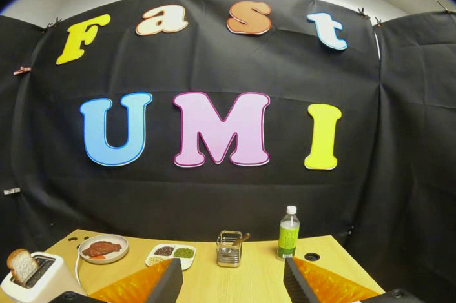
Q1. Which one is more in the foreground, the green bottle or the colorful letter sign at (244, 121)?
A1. green bottle

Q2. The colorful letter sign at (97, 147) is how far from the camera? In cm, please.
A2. 72.8

